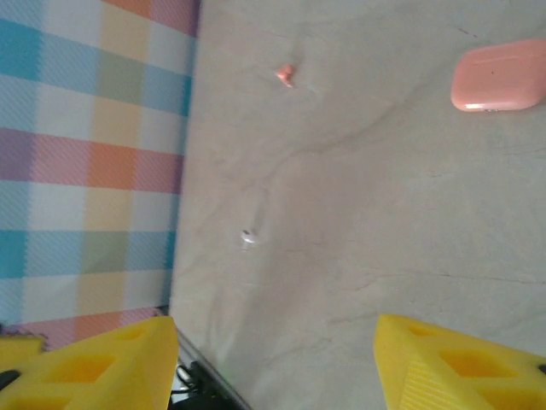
From the viewpoint of this photo, the earbud at (285, 74) is 42.3 centimetres away.
Of the spot at (455, 325) and the spot at (207, 123), the one farther from the camera is the spot at (207, 123).
The distance separating the earbud at (285, 74) and the spot at (385, 263) is roughly 26.2 centimetres.
The actual distance between the spot at (207, 123) and the spot at (455, 325) is close to 49.2 centimetres.
Measured from the camera, the spot at (460, 32) is 26.5 centimetres away.
The spot at (212, 208) lies at roughly 57.2 centimetres from the camera.
Seen from the camera, the spot at (199, 368) lies at a depth of 57.3 centimetres.
The spot at (460, 32) lies at a distance from the spot at (212, 208) of about 42.0 centimetres.
